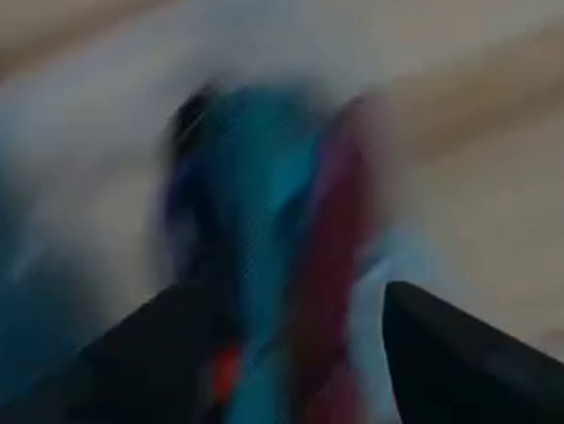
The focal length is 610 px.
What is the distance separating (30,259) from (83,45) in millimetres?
90

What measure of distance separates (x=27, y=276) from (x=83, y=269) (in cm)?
2.4

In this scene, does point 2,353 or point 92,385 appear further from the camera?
point 2,353

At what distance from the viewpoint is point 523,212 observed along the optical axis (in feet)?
0.647

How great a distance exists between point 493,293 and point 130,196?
0.136 meters

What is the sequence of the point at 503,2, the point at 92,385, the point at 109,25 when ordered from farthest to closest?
the point at 109,25 → the point at 503,2 → the point at 92,385

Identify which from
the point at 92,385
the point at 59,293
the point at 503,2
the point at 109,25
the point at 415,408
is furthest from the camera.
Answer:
the point at 59,293

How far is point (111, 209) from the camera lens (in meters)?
0.237

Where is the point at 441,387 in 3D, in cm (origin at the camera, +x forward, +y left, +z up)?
(8.4, -2.1, -2.4)

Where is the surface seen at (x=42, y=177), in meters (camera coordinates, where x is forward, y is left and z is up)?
(0.241, 0.098, 0.014)

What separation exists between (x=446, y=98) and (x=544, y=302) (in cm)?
7.3

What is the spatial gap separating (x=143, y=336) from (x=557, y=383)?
0.050m

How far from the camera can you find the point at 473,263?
0.205 m

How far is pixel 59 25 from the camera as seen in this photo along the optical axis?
0.226 m

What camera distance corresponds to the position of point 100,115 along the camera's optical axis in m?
0.229

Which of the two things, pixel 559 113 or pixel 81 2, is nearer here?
pixel 559 113

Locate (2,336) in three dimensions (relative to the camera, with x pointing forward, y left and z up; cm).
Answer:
(23.7, 11.2, -5.0)

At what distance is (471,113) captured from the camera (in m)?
0.195

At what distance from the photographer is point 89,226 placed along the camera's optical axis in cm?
24.1

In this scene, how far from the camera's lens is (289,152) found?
7.66 inches

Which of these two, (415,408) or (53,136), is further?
(53,136)

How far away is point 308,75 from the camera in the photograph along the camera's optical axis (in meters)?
0.206

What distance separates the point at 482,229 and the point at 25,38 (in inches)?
7.23
